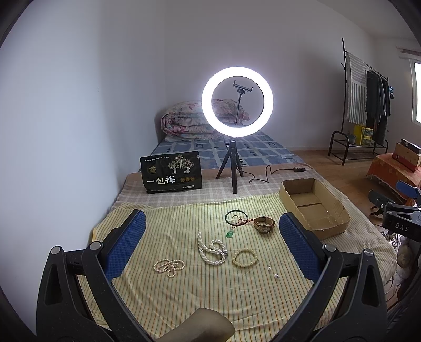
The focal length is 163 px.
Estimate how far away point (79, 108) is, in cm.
34.6
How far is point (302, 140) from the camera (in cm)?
193.7
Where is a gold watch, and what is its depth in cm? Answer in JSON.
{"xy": [263, 224], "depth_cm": 44.9}
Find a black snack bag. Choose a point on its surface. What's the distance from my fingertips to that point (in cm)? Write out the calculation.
Where the fingertips would meet: at (210, 208), depth: about 13.1 cm
Black snack bag: at (171, 172), depth: about 61.4 cm
Ahead = object depth - fingertip depth = 61.4 - 13.1 = 48.3 cm
Right of the fingertips: about -15.2 cm
Down from the fingertips: about -1.0 cm
Straight-line distance = sqrt(ahead^2 + right^2 + down^2) = sqrt(48.3^2 + (-15.2)^2 + (-1.0)^2) = 50.6 cm
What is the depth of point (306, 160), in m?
1.691
